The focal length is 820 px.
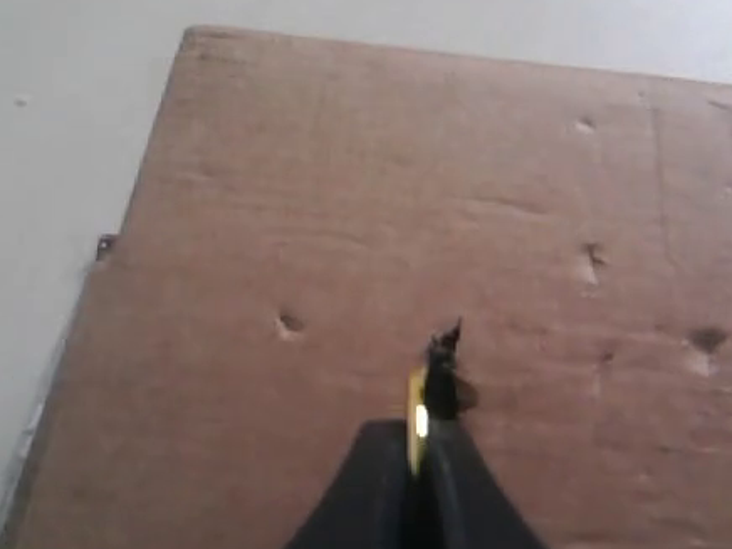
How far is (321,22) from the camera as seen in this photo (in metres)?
0.33

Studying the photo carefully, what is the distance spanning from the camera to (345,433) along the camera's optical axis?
148 mm

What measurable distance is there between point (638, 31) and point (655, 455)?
0.745 ft

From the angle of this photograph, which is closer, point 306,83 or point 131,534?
point 131,534

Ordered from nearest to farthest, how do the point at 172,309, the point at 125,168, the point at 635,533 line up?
the point at 635,533 < the point at 172,309 < the point at 125,168

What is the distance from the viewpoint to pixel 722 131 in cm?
17.4

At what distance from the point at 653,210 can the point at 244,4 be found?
22.1cm

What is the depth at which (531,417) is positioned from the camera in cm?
14.9

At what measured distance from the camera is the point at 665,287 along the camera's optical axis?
15.9cm

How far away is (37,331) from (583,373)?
19.0 cm

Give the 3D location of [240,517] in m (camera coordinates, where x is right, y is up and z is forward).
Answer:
(-0.021, -0.041, 0.142)

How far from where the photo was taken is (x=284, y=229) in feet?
0.55

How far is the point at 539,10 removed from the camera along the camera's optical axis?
32.9cm

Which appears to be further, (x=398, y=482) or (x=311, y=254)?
(x=311, y=254)

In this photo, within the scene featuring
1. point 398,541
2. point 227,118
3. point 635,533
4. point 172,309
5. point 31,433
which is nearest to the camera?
point 398,541

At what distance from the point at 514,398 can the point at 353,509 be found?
2.62 inches

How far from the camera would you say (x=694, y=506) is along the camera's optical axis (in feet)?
0.46

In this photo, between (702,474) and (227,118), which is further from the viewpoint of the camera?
(227,118)

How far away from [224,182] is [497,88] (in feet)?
0.21

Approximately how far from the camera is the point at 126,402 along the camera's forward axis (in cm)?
15.2

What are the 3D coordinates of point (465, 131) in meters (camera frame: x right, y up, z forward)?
(0.022, 0.031, 0.177)

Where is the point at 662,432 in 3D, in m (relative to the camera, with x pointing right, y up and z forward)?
(0.053, -0.028, 0.147)

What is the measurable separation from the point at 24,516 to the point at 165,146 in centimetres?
7.7
